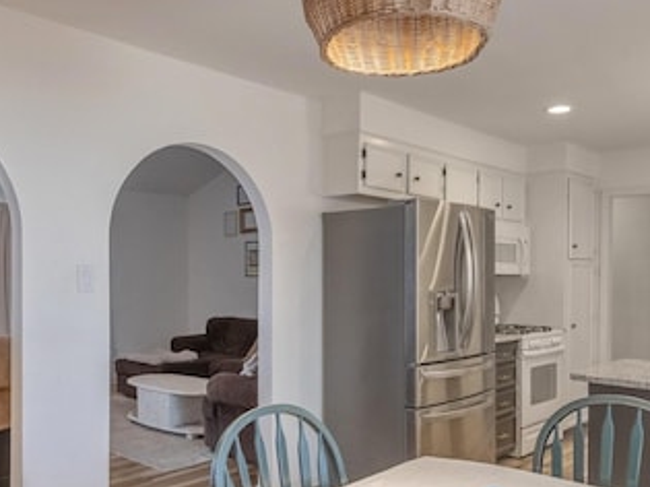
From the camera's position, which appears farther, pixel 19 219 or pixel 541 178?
pixel 541 178

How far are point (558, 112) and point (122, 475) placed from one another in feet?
11.5

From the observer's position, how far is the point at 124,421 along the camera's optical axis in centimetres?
551

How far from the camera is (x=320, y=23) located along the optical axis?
4.34ft

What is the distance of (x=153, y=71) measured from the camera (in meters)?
3.08

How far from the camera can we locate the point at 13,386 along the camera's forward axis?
2.63 meters

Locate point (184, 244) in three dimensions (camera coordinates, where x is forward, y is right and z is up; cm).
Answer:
(802, -172, -2)

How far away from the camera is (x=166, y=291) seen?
7.77m

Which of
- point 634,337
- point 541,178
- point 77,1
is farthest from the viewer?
point 634,337

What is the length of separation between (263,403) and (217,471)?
1.99 metres

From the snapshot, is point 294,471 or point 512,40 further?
point 294,471

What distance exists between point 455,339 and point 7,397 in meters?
2.39

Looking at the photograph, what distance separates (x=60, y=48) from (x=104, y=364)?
1363mm

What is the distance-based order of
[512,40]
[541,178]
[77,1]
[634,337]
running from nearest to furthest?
1. [77,1]
2. [512,40]
3. [541,178]
4. [634,337]

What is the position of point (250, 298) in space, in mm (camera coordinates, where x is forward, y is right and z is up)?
(7319, -834, -610)

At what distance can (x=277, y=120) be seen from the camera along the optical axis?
3.72 metres

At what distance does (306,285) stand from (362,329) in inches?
16.0

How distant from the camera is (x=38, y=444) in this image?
262cm

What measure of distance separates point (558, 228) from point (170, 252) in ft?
14.6

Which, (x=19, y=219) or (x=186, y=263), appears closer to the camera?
(x=19, y=219)

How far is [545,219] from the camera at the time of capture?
5.41 metres

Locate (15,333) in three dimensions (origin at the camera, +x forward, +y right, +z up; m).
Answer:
(2.61, -1.25, -0.36)

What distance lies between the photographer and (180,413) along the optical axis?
203 inches
